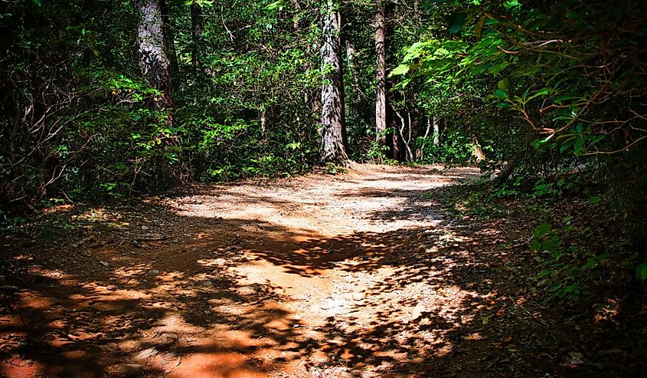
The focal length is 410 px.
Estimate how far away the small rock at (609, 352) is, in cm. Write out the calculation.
Opposite edges: (598, 353), (624, 350)
Actual span ≈ 17.3 cm
Span in the image = sqrt((624 - 598)^2 + (353 - 350)^2) = 26 px
Depth = focal length * actual span / span in the image = 410 * 17.3 / 26 = 272.8 cm
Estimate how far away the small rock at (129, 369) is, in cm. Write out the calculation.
Opposite edges: (118, 369), (143, 370)
Actual span ≈ 17.4 cm
Span in the image = sqrt((143 - 118)^2 + (370 - 369)^2) = 25 px
Depth = focal length * actual span / span in the image = 410 * 17.4 / 25 = 285.4 cm
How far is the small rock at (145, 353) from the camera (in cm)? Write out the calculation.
Opposite edges: (135, 358), (157, 350)
Actual span ≈ 18.6 cm
Span in the image = sqrt((157 - 135)^2 + (358 - 350)^2) = 23 px
Depth = focal length * actual span / span in the image = 410 * 18.6 / 23 = 331.6 cm
